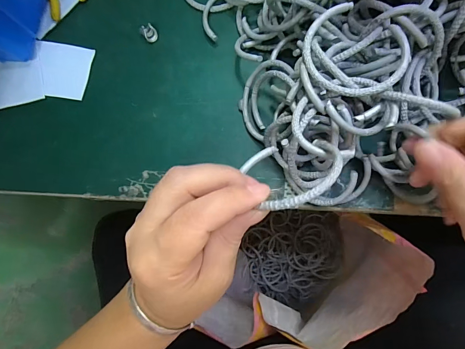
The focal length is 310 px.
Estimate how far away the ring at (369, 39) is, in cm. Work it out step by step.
Edges: (302, 53), (410, 54)
Physical size: about 6.8 cm
Size in pixels = sqrt((410 - 302)^2 + (54 - 53)^2) = 108 px
Depth = focal length * physical size / size in pixels = 310 * 6.8 / 108 = 19.5 cm
